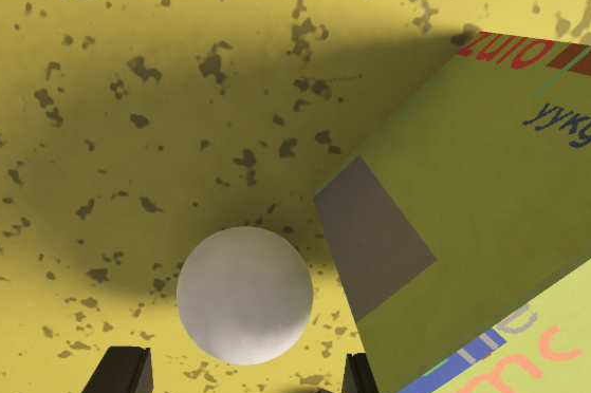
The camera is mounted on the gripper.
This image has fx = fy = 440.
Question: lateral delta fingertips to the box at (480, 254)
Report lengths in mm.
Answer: right 37 millimeters

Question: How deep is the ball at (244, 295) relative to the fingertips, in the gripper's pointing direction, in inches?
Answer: 0.8 inches

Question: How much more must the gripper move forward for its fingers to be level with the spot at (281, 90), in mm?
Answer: 56 millimeters

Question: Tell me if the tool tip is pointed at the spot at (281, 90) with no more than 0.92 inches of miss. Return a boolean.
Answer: false

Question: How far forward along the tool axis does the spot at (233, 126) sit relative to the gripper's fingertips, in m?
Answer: 0.056 meters

